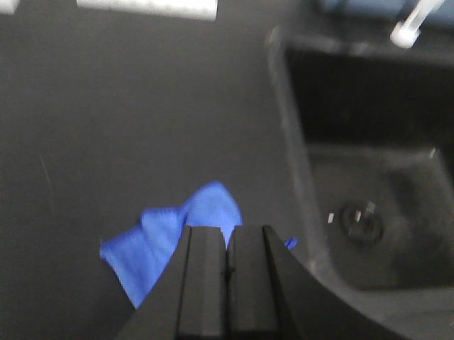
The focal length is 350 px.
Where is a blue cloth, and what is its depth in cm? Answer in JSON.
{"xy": [167, 244], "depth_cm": 33.6}
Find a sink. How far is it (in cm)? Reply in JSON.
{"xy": [362, 177], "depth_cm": 82.1}
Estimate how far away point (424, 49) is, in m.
0.664
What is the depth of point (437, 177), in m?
0.850
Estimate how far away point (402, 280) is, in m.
0.703
